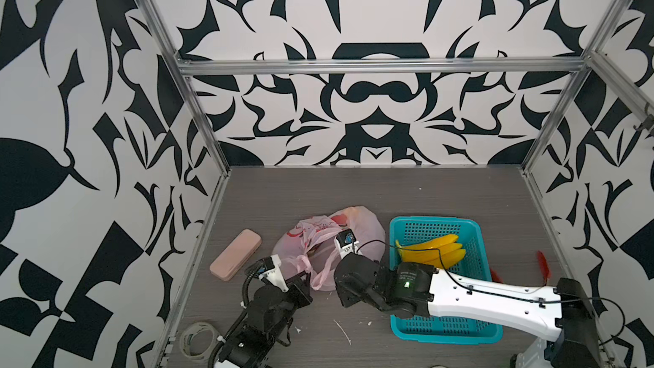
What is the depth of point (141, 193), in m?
0.829
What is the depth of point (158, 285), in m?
0.908
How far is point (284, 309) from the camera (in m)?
0.631
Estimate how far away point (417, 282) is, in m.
0.510
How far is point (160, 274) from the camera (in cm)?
90.3
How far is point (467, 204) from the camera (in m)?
1.140
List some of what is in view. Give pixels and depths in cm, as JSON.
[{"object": "pink case", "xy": [227, 263], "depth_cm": 94.4}, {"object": "tape roll left side", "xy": [191, 328], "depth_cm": 81.4}]
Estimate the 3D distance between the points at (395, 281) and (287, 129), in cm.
81.2
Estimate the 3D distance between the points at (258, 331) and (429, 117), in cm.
86.2
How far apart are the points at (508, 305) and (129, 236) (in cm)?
85.2
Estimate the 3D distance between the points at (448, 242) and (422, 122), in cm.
44.4
